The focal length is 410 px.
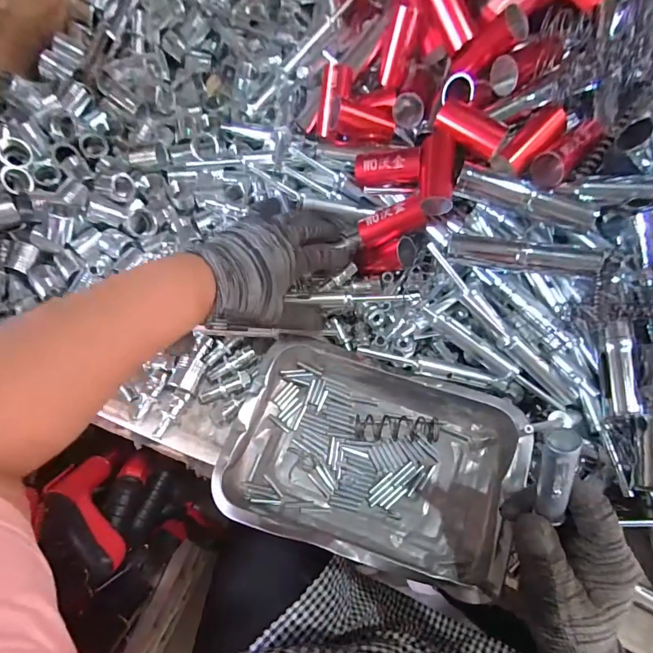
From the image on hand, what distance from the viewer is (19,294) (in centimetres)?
42.8

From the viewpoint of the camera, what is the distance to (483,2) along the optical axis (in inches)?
17.27

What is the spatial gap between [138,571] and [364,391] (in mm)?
452

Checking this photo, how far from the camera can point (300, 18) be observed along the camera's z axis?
1.932 ft

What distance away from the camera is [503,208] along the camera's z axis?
41.0 centimetres

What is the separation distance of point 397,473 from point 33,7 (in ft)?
2.116

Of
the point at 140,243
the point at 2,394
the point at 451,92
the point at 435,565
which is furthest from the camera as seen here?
the point at 140,243

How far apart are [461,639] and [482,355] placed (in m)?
0.441

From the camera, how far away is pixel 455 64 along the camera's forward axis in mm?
443

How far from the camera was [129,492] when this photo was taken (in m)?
0.450

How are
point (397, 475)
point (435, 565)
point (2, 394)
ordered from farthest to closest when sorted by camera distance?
point (397, 475), point (435, 565), point (2, 394)

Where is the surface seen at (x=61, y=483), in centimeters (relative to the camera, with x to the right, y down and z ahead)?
(-28.5, 17.3, 41.3)

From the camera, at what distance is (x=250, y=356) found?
41.1cm

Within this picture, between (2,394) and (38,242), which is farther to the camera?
(38,242)

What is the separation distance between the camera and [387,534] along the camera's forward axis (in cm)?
34.0

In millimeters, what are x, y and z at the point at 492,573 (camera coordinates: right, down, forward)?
(132, 199, 299)

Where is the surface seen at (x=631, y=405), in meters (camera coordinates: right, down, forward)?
(0.249, 0.069, 0.330)

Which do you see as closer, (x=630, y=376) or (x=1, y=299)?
(x=630, y=376)

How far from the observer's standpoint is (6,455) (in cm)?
24.2

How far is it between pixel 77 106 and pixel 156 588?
63.2 cm

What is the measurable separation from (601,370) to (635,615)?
0.225 m

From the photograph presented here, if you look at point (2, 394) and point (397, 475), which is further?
point (397, 475)

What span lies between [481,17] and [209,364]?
0.421m
